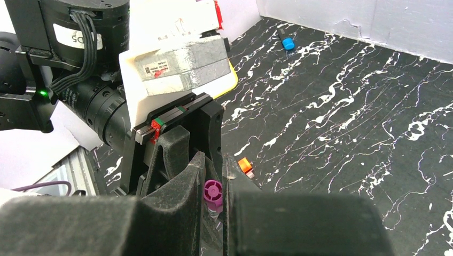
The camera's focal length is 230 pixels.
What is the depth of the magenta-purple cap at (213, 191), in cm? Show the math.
True size ≈ 1.8 cm
Edge pixels: (213, 180), (213, 210)
Size in pixels = 210 − 180 = 30 px
Distance = focal length × true size ÷ size in pixels = 230 × 1.8 ÷ 30 = 13.8 cm
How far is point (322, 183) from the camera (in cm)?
39.8
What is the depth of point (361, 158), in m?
0.401
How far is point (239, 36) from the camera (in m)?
0.775
